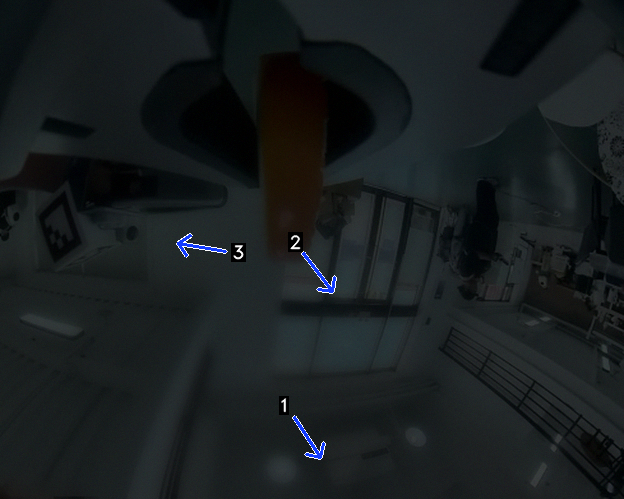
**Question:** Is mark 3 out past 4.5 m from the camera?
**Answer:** Nope.

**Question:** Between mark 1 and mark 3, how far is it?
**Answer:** Roughly 5.39 m.

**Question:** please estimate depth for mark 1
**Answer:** Roughly 2.86 m.

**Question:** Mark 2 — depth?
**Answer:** Roughly 3.90 m.

